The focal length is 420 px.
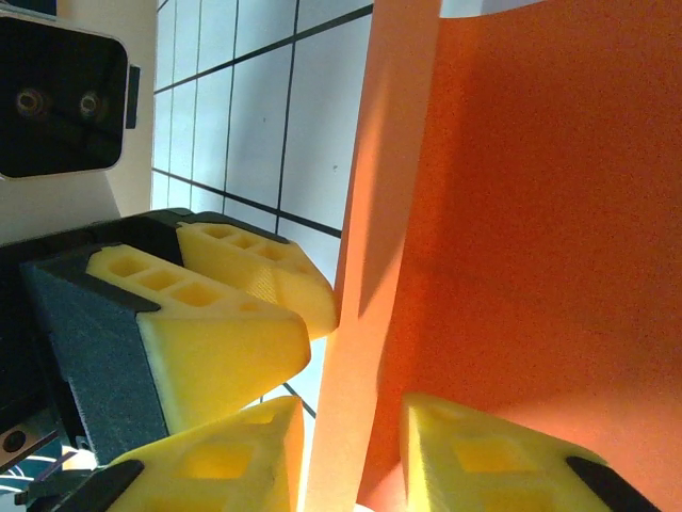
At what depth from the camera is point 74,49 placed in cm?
12.1

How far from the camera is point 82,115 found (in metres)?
0.130

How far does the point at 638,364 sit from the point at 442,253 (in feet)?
0.222

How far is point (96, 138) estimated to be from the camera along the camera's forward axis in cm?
13.6

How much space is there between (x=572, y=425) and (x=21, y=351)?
0.155 m

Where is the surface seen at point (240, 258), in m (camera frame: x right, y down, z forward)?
(-0.032, -0.001, 0.136)

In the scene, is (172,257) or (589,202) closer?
(589,202)

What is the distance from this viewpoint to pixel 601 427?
0.108 m

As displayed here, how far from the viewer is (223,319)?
0.326ft

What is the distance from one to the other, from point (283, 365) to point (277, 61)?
0.696 feet

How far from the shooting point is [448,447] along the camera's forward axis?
0.067 metres

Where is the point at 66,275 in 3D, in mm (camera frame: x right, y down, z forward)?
(-68, 4, 104)

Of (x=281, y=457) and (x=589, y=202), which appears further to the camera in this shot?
(x=589, y=202)

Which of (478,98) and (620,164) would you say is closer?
(620,164)

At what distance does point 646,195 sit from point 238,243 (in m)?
0.119

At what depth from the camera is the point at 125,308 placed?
94 millimetres

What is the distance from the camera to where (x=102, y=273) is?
109 mm

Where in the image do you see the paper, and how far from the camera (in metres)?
[533,213], 0.122 metres
